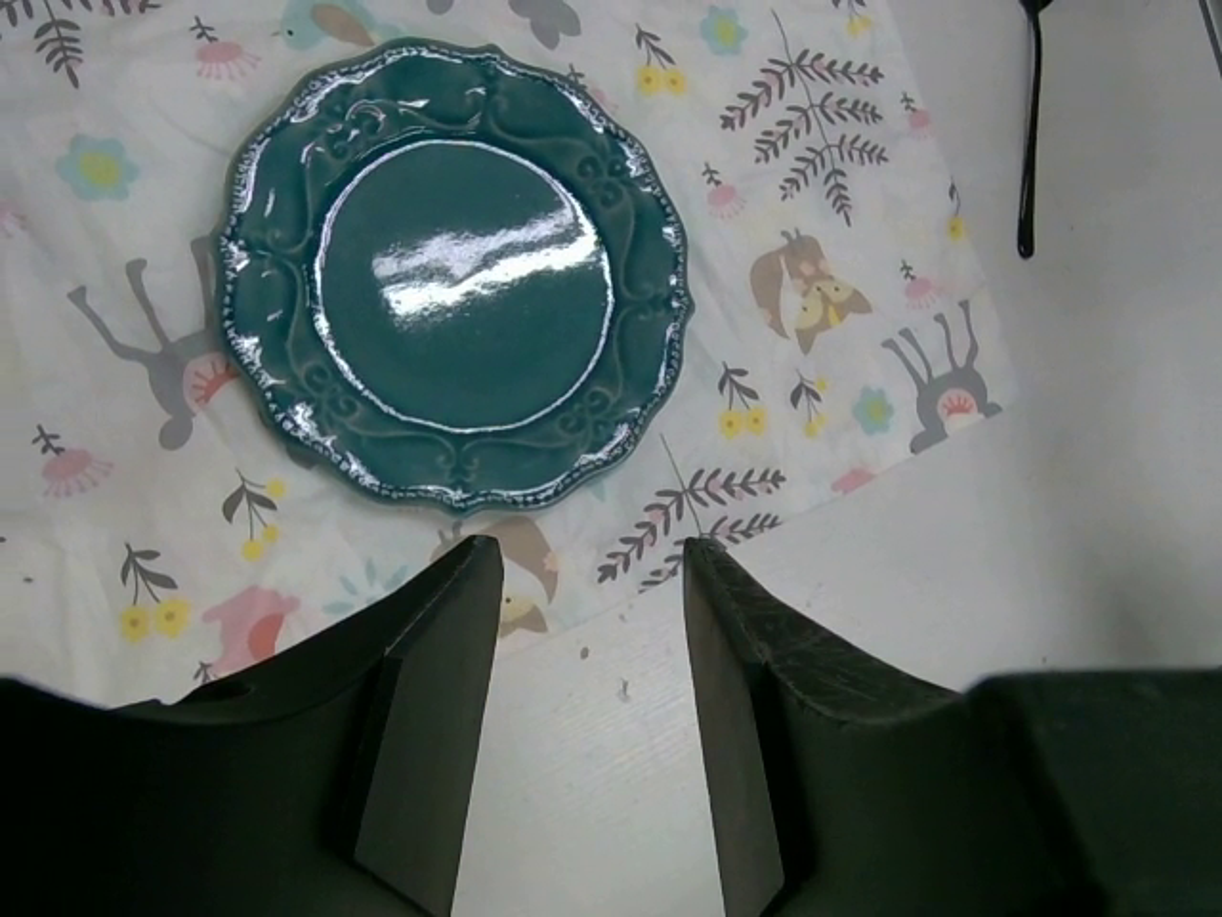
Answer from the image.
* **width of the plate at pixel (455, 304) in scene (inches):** 8
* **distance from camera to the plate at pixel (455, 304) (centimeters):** 33
